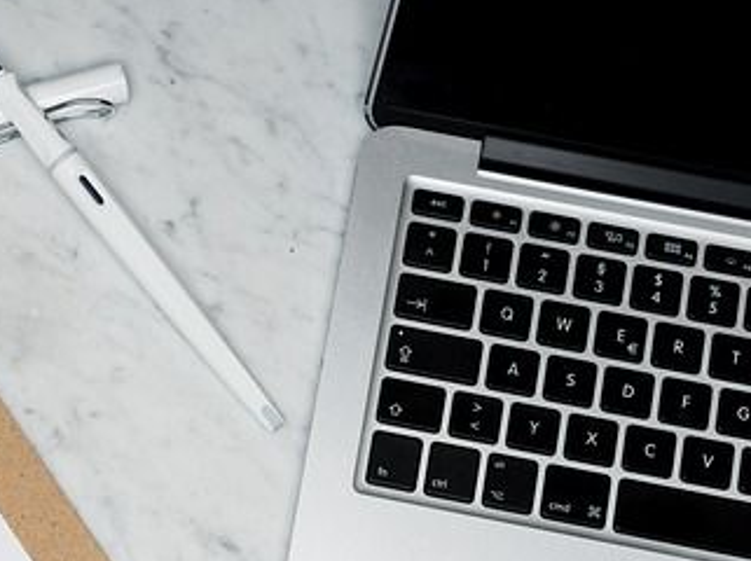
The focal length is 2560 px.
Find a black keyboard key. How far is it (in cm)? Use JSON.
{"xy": [433, 354], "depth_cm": 83.0}
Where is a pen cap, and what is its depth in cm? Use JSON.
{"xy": [45, 97], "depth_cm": 86.0}
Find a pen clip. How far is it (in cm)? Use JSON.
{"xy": [52, 115], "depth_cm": 86.5}
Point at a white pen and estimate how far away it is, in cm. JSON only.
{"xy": [120, 237], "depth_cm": 85.3}
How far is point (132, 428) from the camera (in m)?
0.851
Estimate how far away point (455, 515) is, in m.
0.822
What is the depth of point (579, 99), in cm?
82.5
